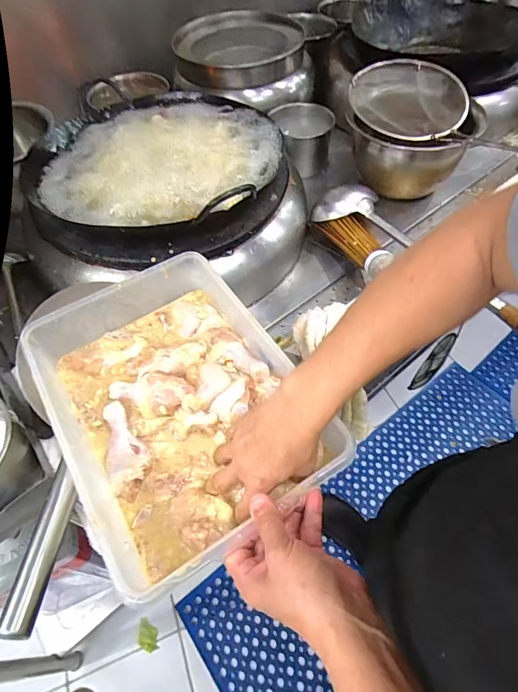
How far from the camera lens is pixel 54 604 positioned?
0.968 metres

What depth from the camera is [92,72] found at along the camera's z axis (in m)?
1.125

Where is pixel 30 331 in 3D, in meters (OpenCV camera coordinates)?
(-0.287, -0.018, 0.495)

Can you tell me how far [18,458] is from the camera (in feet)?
1.571

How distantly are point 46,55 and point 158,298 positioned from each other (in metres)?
0.976

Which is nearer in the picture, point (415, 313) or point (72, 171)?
point (415, 313)

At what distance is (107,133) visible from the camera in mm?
759

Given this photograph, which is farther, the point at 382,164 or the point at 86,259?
the point at 382,164

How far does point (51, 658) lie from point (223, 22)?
1.629 m

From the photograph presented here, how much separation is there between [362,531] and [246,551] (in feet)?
2.857

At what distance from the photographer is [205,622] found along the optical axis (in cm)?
107.7

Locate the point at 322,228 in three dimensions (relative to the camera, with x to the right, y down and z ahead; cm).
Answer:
(12.3, -22.8, 76.5)

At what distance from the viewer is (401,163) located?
758mm

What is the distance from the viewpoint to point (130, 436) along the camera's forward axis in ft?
1.570

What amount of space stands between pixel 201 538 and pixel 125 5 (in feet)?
4.094

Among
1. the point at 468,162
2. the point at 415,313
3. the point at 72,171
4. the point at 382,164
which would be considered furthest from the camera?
the point at 468,162

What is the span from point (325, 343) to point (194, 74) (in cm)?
87.5

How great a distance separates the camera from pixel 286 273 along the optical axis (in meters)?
0.759

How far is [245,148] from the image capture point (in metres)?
0.694

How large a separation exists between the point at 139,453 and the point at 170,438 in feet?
0.135

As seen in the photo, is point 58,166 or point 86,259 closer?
point 86,259

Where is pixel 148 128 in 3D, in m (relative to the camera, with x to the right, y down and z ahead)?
(-0.207, -0.409, 0.741)

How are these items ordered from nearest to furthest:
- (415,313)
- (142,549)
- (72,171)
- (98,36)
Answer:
(415,313) < (142,549) < (72,171) < (98,36)
